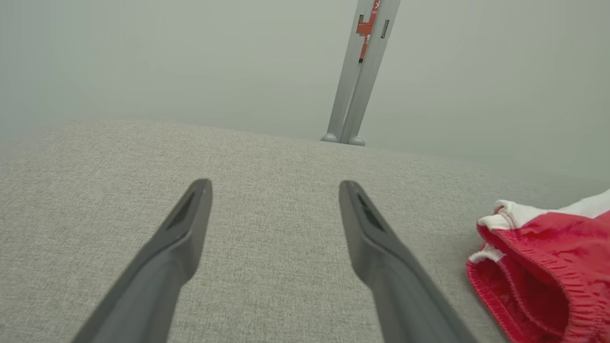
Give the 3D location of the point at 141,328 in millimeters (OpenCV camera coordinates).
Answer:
(-33, 32, 58)

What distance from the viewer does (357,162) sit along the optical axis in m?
0.39

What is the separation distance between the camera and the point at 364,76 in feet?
2.25

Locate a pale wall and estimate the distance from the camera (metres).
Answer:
(114, 32), 0.584 metres

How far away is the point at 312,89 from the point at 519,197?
1.446 ft

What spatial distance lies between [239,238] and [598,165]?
102.2 centimetres

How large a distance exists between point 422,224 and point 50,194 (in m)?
0.33

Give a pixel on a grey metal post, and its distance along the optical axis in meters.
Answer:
(360, 51), 0.658 meters

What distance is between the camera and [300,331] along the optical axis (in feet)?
0.61

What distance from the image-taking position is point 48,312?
0.16 m

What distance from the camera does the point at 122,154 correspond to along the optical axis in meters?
0.31

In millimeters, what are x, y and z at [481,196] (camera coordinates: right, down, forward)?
(192, 27, 361)

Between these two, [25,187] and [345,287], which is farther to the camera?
[25,187]

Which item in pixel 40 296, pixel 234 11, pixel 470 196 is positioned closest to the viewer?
pixel 40 296

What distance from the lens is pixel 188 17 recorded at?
586 millimetres

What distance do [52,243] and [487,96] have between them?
2.690 feet

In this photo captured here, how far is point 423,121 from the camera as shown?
2.471ft

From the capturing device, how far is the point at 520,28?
656mm

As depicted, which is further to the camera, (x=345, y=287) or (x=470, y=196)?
(x=470, y=196)
